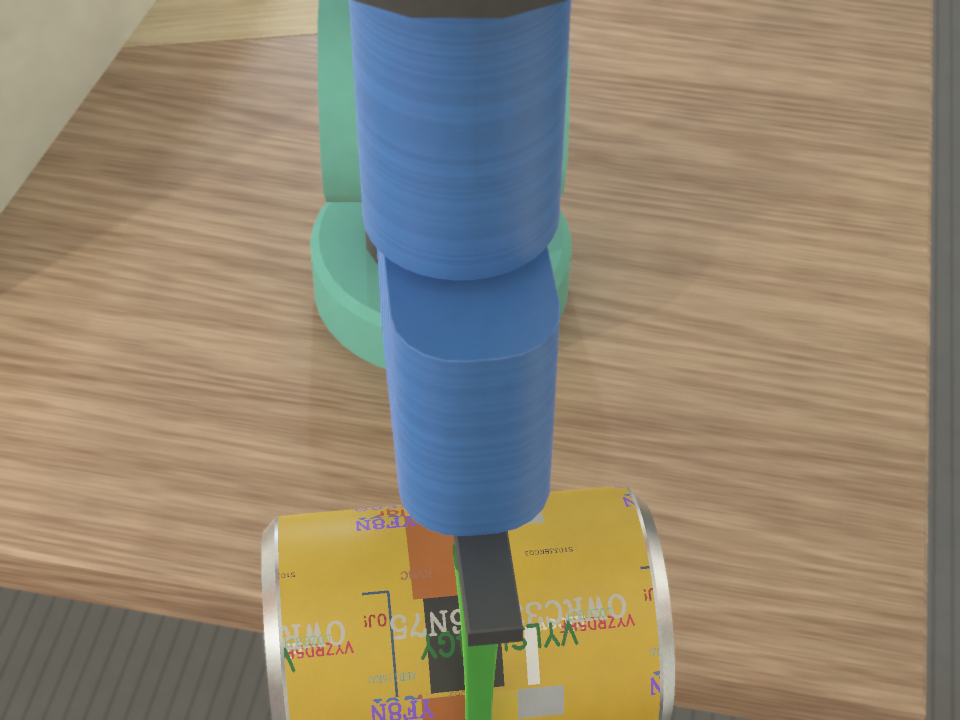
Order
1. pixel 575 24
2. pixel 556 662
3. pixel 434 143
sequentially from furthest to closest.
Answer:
pixel 575 24 > pixel 556 662 > pixel 434 143

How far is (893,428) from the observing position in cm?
72.6

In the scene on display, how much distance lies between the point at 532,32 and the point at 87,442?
1.496 feet

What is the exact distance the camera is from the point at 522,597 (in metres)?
0.443

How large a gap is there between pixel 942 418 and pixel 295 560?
1283 millimetres

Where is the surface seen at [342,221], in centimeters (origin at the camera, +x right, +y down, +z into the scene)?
(-6.3, -6.4, 75.5)

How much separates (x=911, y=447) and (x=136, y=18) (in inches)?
18.70

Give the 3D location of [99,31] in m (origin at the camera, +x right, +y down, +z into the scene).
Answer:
(-0.199, -0.172, 0.862)

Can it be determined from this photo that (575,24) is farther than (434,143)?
Yes

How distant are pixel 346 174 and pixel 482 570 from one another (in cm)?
32.3

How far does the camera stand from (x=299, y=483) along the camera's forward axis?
0.699 metres

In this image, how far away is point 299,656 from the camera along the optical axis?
1.429 ft

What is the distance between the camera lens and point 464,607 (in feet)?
1.188

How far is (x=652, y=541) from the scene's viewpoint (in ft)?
1.489

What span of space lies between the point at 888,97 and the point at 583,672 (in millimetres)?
525

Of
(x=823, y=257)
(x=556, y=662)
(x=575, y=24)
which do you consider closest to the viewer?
(x=556, y=662)

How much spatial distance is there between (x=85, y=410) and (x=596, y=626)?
0.351 metres

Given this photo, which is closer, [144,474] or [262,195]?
[144,474]

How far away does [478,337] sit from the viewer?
0.336 m

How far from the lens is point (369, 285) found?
729mm

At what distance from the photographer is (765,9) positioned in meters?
0.928

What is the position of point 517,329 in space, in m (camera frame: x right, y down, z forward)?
(0.008, -0.006, 0.337)
